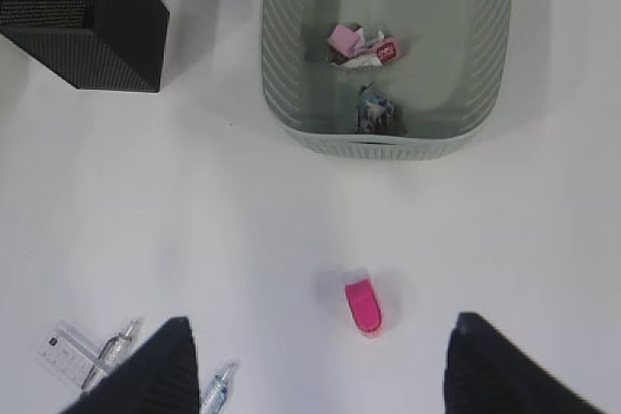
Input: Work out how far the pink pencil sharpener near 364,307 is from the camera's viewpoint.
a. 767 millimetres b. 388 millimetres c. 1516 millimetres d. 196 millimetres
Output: b.
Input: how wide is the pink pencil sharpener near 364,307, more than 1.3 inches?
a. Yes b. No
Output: b.
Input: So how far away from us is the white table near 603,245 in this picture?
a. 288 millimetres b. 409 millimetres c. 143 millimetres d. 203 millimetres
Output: b.
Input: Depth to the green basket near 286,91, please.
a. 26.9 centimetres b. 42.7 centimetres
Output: b.
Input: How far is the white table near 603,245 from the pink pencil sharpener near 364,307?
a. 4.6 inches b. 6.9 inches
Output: b.
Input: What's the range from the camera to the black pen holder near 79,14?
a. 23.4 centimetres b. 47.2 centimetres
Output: b.
